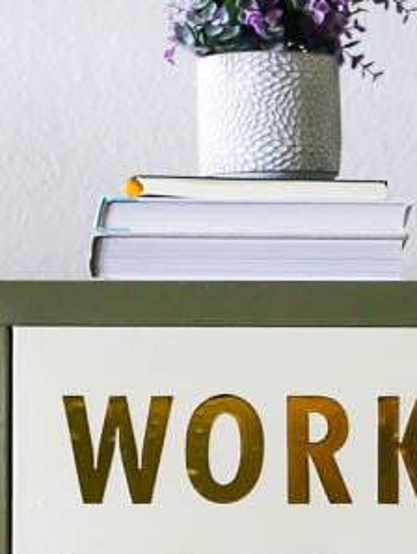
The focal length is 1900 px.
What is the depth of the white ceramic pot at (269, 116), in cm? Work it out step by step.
Opposite edges: (196, 115), (341, 115)
Actual size ~ 9.6 cm
Apparent size = 341 - 196 = 145 px
Depth = focal length * actual size / apparent size = 1900 * 9.6 / 145 = 125.8 cm
